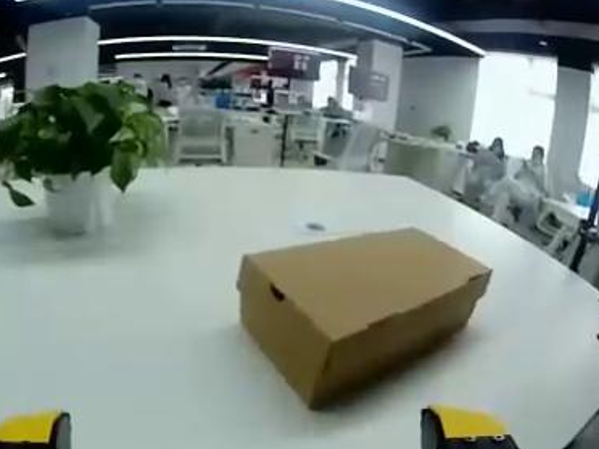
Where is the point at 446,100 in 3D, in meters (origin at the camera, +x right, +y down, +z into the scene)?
(2.782, -2.334, 5.627)

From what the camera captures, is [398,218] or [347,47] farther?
[347,47]

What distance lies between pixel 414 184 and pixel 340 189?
443 mm

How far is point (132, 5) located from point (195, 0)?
1003 mm

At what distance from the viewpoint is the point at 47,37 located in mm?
3703

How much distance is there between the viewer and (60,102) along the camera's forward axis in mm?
429

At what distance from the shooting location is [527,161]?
3.416m

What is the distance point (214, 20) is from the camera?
5267 mm

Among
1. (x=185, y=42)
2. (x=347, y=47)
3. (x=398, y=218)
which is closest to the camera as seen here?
(x=398, y=218)

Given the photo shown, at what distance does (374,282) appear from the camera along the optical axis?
341 mm

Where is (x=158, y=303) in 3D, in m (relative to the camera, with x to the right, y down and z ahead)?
(-0.181, 0.101, 0.404)

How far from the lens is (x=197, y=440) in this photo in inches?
9.08

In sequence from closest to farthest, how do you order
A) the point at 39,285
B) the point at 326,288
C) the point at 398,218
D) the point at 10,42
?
the point at 326,288, the point at 39,285, the point at 398,218, the point at 10,42

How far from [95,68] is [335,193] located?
567.6 centimetres

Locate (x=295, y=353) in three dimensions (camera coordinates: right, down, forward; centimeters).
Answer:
(-0.2, 11.6, 29.2)

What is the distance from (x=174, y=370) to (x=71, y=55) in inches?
228.32

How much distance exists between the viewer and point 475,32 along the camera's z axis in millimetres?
4315

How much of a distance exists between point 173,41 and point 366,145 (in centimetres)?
492.3

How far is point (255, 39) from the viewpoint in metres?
6.018

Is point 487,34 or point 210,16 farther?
point 210,16

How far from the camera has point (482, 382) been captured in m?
0.334

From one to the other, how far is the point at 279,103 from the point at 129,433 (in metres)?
3.653

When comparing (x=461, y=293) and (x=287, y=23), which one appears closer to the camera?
(x=461, y=293)
